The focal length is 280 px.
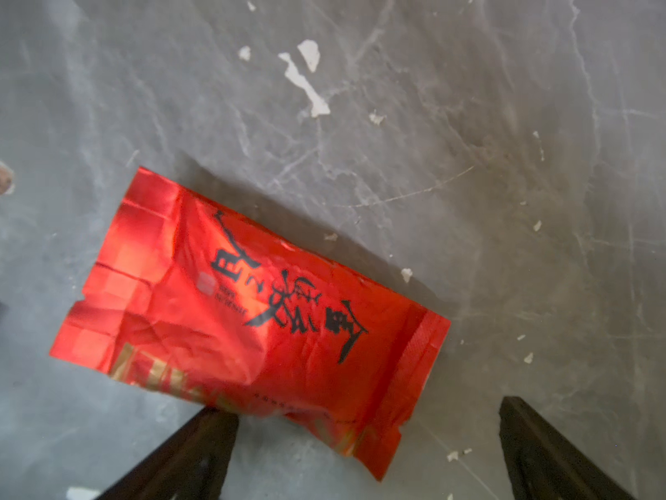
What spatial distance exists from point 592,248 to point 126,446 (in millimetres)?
193

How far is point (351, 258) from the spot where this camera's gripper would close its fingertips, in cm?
4.9

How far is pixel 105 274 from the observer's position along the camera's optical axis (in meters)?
0.082

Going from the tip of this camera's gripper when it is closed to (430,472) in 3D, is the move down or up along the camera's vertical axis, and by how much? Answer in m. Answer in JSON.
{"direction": "down", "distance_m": 0.033}

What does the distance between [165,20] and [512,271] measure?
0.151 m

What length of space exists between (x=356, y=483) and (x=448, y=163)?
121 mm

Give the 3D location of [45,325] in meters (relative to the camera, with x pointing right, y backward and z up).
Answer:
(-0.089, -0.099, -0.022)

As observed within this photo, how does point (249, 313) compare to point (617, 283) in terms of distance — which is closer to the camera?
point (249, 313)

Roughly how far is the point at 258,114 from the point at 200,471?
106 mm

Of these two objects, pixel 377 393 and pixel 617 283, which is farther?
pixel 617 283

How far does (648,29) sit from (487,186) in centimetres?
10.3

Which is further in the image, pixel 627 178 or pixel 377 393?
pixel 627 178

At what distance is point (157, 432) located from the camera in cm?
10.2

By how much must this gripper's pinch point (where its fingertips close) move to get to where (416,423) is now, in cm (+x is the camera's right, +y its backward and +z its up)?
(2.2, -1.4, -1.3)

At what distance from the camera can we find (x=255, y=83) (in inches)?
3.94

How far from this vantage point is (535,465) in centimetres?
7.1

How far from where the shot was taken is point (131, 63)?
0.098 metres

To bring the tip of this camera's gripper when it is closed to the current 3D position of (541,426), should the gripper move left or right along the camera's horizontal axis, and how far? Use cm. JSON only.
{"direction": "right", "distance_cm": 4.5}

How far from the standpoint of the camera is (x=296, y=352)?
0.083 metres

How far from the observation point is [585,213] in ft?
0.364

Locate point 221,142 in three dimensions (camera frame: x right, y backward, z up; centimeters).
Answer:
(-3.7, -10.0, 3.4)

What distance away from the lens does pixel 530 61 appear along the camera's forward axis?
0.107 metres

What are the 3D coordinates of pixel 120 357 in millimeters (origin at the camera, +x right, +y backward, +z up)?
(-56, -82, -27)

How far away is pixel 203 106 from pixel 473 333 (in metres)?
0.126

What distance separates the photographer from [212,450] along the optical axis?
0.089m
